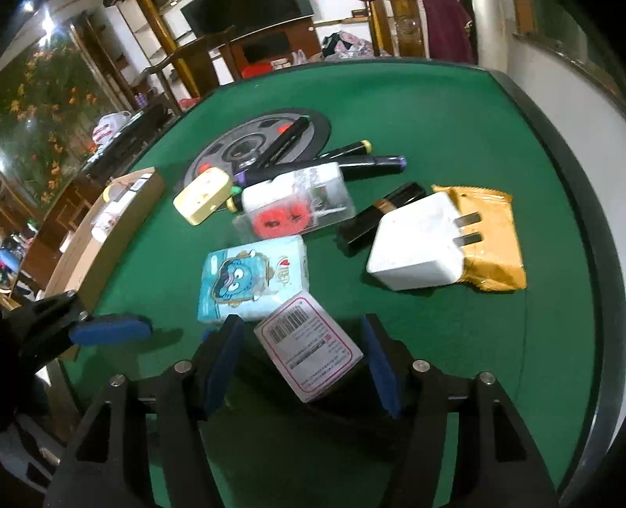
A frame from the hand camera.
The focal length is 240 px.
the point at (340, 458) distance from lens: 9.7 cm
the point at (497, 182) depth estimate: 15.8 cm
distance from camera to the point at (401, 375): 7.1 cm
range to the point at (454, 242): 10.7 cm
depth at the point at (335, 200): 16.9 cm
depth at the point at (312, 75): 43.4 cm
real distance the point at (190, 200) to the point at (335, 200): 15.7 cm
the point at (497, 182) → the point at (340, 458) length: 24.5 cm
